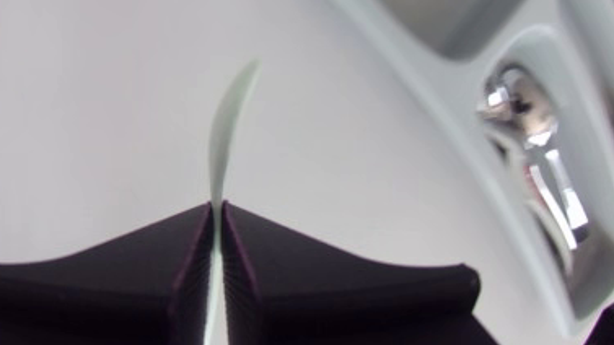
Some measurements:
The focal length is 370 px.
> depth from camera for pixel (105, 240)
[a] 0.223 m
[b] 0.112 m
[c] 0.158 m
c
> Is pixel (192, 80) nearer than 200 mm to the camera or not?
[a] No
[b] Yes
b
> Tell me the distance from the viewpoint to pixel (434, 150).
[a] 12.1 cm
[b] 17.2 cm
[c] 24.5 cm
b
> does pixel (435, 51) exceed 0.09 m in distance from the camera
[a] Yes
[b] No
a
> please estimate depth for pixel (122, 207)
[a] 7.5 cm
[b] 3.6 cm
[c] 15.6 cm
c
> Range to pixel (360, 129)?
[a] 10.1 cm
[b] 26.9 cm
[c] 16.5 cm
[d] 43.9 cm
c
